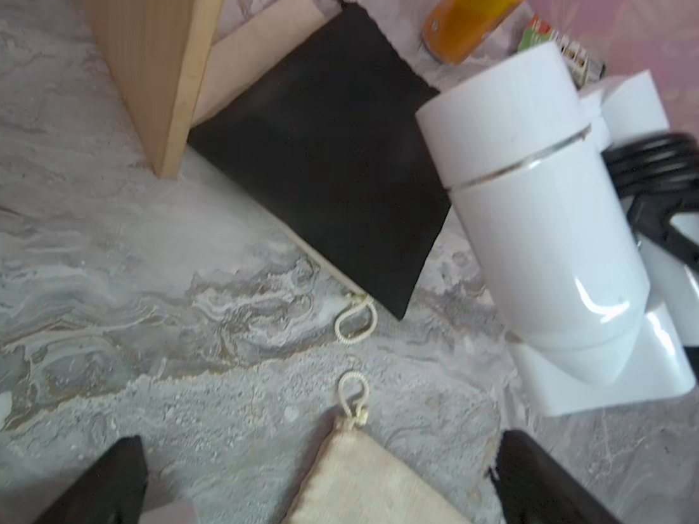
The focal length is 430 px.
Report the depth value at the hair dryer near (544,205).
Around 17.9 cm
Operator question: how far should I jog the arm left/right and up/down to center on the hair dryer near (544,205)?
Right 9.2 cm and up 0.9 cm
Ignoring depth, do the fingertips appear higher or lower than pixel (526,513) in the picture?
Higher
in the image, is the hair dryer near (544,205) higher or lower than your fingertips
Higher
